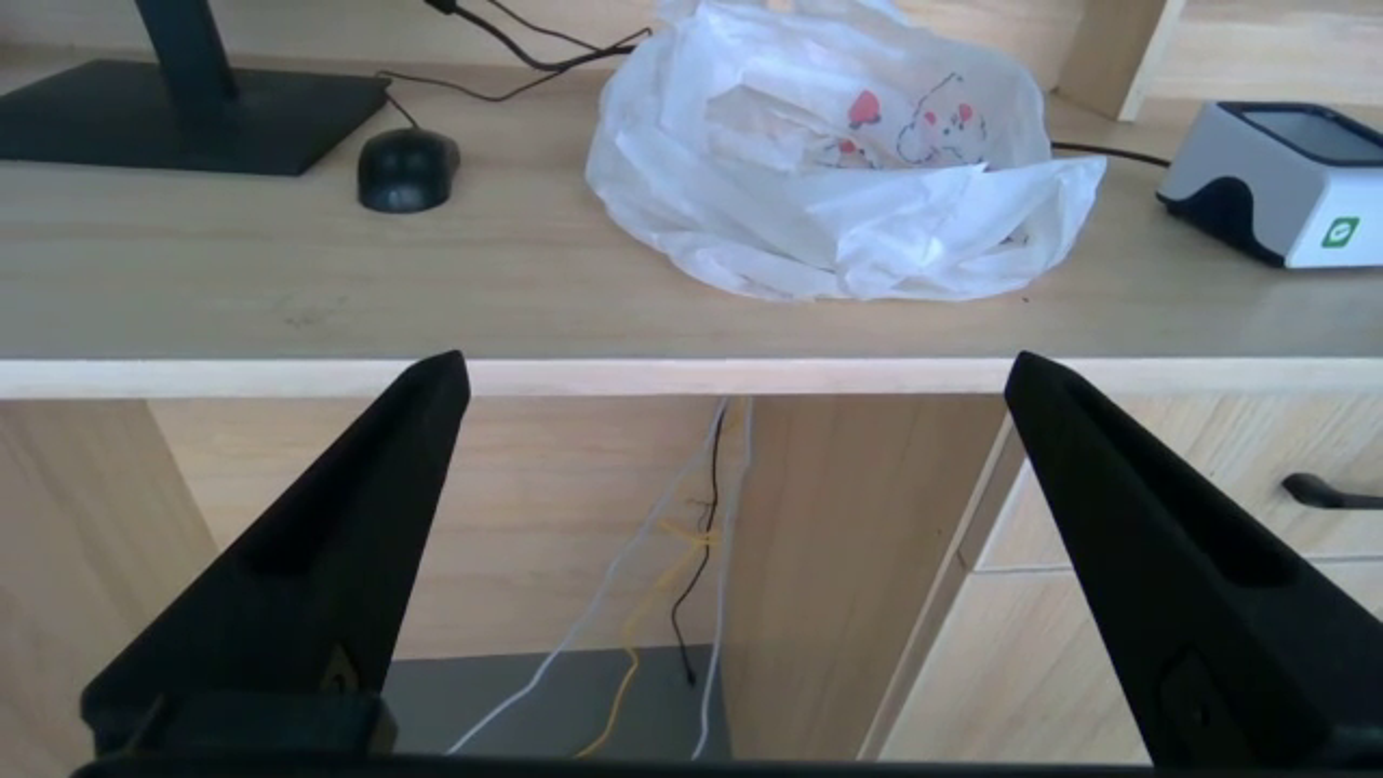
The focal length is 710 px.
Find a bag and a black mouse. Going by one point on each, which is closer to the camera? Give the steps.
Bag: pixel (887, 109), depth ≈ 50.3 cm
Black mouse: pixel (411, 158), depth ≈ 40.3 cm
Comparison: 40.3 < 50.3
Closer: black mouse
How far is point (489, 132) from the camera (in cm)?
52.1
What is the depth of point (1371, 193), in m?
0.385
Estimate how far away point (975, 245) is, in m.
0.264
